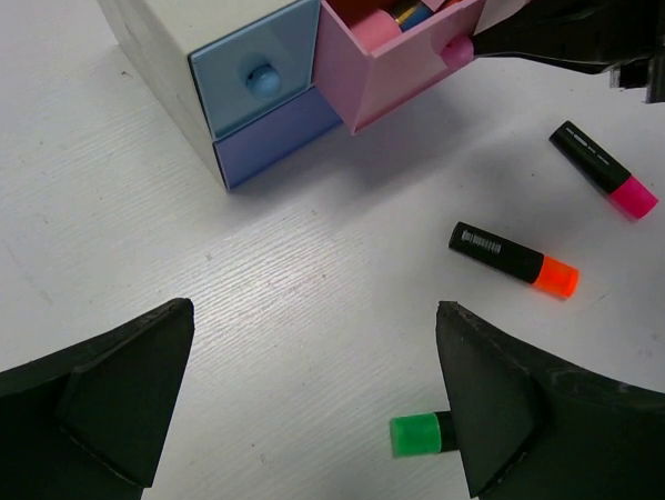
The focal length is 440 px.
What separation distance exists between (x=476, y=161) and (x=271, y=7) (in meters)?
0.236

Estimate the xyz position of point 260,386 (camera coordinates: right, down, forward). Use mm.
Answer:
(-52, 99, 313)

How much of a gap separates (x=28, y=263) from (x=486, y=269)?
0.354 meters

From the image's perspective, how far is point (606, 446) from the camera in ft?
0.185

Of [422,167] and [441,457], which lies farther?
[422,167]

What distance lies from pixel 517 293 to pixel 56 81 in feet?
1.376

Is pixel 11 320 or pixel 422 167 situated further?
pixel 422 167

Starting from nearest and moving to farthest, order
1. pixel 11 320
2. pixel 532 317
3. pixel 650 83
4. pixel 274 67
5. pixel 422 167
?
pixel 650 83 < pixel 274 67 < pixel 11 320 < pixel 532 317 < pixel 422 167

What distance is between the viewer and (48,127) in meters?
0.348

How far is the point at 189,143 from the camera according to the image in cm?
35.8

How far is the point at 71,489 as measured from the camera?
8.0 cm

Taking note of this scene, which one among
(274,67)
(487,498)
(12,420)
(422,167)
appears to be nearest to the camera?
(12,420)

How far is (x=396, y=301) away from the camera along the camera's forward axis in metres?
0.341

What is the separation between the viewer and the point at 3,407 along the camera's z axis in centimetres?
6.4

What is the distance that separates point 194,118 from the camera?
27.3 cm

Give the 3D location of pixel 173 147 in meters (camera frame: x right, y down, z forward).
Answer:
(-0.130, -0.084, 0.355)

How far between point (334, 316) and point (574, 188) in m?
0.244

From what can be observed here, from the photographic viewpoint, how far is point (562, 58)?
21.7 cm

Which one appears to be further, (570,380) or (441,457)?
(441,457)

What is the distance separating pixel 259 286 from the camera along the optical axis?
0.332 metres

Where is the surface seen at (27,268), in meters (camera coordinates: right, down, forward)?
(-0.226, 0.014, 0.316)

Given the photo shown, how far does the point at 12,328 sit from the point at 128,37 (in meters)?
0.218

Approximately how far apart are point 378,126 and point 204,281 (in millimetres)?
197
